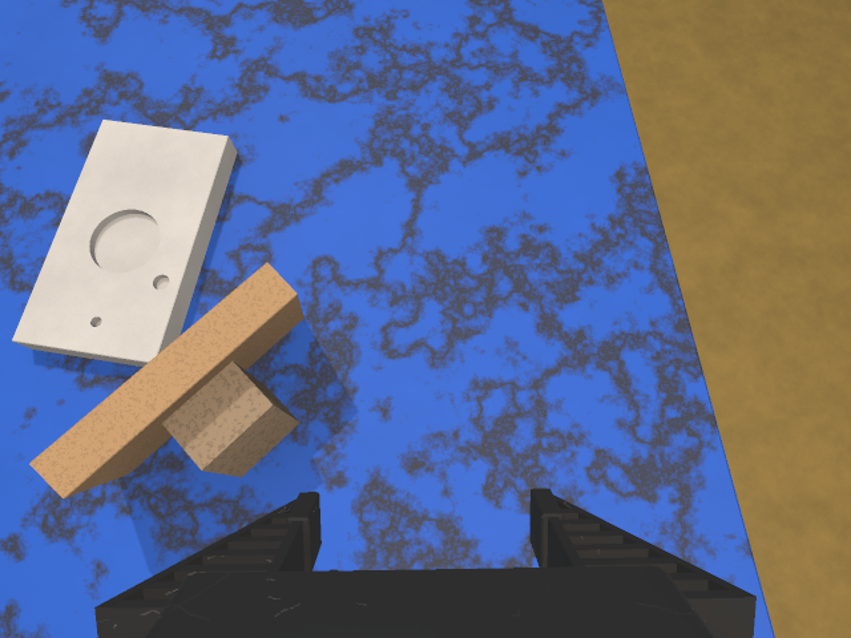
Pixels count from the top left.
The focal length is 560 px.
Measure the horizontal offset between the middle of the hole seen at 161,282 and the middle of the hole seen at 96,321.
42 millimetres

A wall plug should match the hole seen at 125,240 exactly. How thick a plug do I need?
43 millimetres

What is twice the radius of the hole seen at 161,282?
10 millimetres

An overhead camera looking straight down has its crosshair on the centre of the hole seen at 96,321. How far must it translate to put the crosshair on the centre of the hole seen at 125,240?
53 millimetres

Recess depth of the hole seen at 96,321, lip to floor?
6 millimetres

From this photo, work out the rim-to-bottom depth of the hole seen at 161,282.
5 millimetres

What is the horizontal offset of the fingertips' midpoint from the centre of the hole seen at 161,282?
206 millimetres

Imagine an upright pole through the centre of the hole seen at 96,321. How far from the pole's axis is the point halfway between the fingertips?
221 millimetres

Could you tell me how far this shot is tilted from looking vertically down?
19°

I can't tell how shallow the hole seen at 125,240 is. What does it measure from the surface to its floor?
5 millimetres

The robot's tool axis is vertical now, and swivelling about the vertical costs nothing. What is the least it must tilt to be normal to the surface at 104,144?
0°

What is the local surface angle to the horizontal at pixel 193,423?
0°

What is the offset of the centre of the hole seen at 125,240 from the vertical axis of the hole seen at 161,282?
38 millimetres

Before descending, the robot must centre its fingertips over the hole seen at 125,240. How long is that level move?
244 millimetres

